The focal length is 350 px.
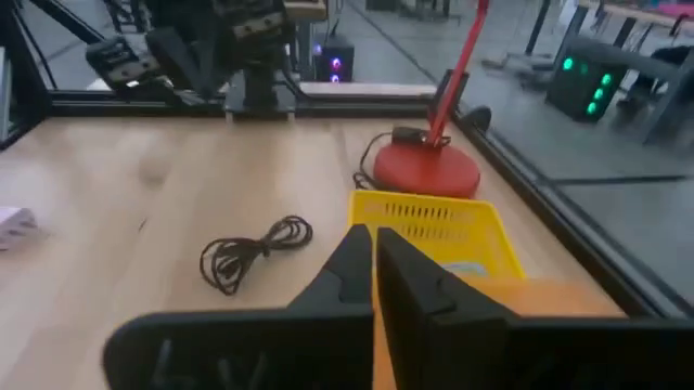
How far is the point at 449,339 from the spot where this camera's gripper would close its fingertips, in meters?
0.058

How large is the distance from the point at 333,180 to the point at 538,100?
3.443 meters

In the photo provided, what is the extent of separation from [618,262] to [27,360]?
21.72 inches

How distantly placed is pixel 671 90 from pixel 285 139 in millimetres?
3268

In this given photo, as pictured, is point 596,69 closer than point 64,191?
No

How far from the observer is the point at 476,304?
0.201 ft

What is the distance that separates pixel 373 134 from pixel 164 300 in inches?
16.46

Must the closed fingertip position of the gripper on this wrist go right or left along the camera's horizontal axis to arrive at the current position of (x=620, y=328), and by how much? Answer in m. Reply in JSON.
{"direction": "right", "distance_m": 0.017}

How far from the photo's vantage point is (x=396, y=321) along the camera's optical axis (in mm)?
80

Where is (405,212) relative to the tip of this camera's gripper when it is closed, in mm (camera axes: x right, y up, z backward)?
(53, -1, -273)

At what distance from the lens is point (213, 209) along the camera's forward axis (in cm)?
42.0

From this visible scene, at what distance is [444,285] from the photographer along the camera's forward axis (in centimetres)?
6.9

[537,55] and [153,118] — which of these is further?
[537,55]

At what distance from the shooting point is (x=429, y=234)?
0.392m

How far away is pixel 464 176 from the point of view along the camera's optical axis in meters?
0.469

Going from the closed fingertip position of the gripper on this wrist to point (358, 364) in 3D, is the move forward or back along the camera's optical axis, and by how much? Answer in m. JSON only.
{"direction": "back", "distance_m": 0.071}

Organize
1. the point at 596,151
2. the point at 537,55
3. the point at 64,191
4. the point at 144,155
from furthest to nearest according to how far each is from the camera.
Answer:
the point at 537,55 > the point at 596,151 > the point at 144,155 > the point at 64,191

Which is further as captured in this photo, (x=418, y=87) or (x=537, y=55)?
(x=537, y=55)

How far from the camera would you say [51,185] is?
1.419 feet

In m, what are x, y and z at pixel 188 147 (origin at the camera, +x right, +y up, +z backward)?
(-0.239, 0.071, -0.531)

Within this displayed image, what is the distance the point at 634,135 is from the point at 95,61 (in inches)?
139.44

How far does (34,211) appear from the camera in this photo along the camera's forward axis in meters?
0.392

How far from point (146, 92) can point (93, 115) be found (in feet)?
1.058

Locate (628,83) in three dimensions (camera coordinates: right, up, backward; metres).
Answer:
(2.505, 0.983, -3.099)

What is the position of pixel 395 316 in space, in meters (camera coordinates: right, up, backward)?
(0.011, -0.028, -0.080)

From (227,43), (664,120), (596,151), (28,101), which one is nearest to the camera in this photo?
(227,43)

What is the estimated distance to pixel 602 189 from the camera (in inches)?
81.74
